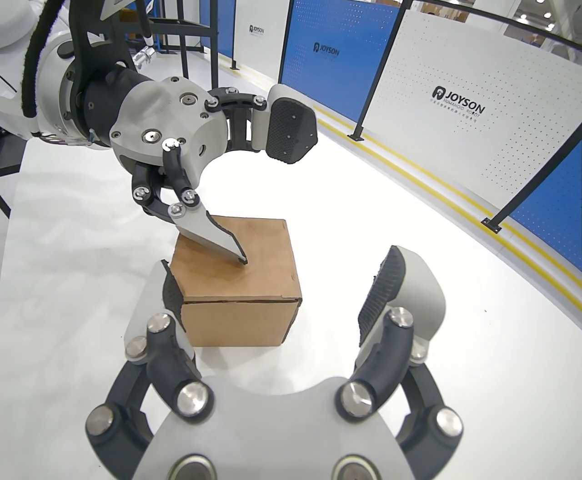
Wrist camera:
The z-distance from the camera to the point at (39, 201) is 27.4 cm.
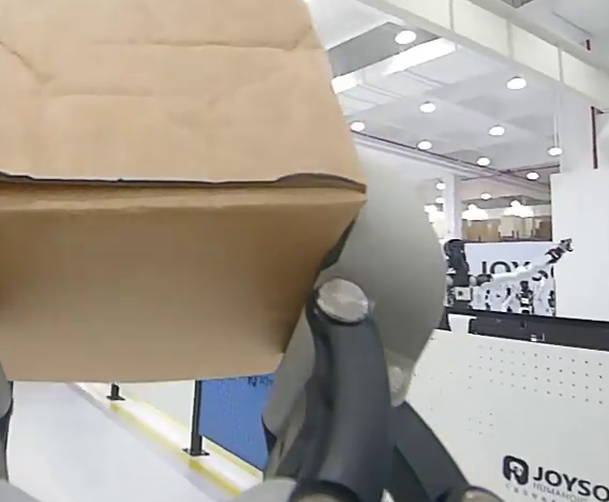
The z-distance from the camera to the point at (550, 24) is 653.1 cm.
